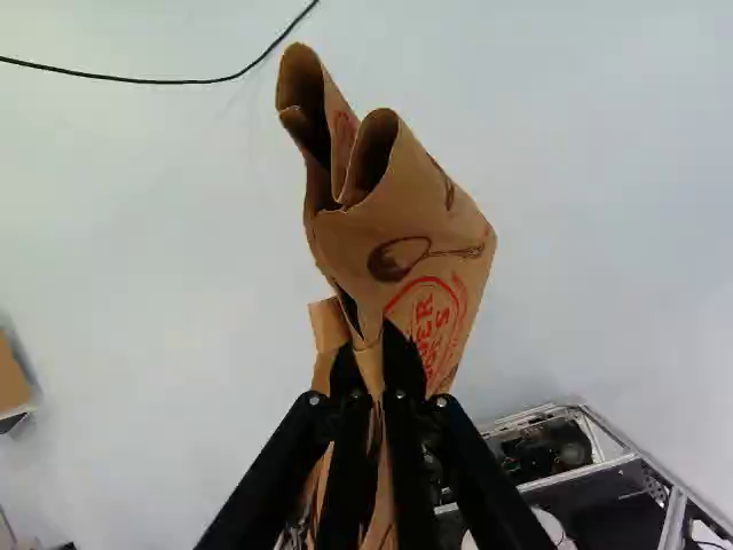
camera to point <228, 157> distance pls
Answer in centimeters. about 95.9 cm
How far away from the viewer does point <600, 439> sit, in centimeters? about 70.4 cm
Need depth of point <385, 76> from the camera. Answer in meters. about 0.866 m
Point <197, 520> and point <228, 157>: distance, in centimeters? about 135.5 cm
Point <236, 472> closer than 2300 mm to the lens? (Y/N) Y
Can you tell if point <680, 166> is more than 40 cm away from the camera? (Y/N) Y
